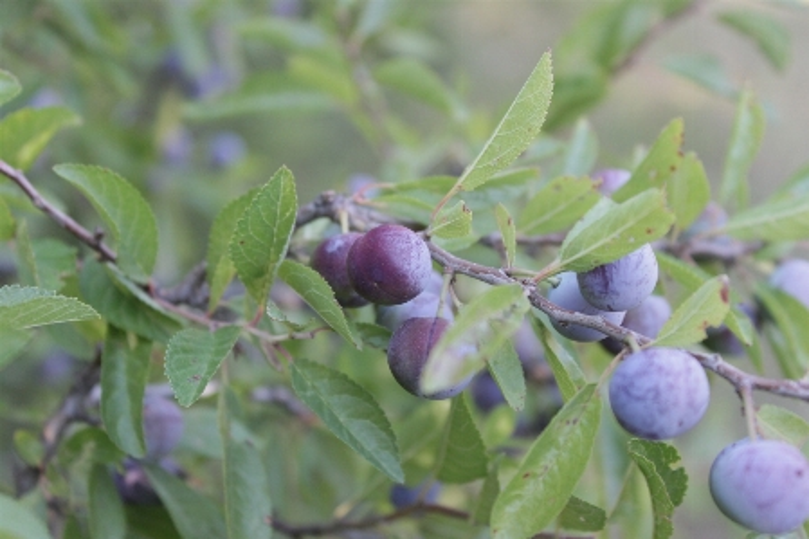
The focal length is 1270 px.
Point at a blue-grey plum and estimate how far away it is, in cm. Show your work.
Position in the image: (658, 393)
Endpoints: (609, 399), (709, 386)
Apparent size = √((709 - 609)² + (399 - 386)²) = 101 px
Physical size ≈ 1.3 cm
Depth = focal length · physical size / apparent size = 1270 · 1.3 / 101 = 16.3 cm
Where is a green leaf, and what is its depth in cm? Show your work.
Position in the image: (512, 128)
Endpoints: (469, 190), (550, 54)
Apparent size = √((550 - 469)² + (190 - 54)²) = 158 px
Physical size ≈ 2.2 cm
Depth = focal length · physical size / apparent size = 1270 · 2.2 / 158 = 17.7 cm
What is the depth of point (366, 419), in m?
0.185
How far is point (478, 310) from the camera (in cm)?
15.5
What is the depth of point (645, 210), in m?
0.160
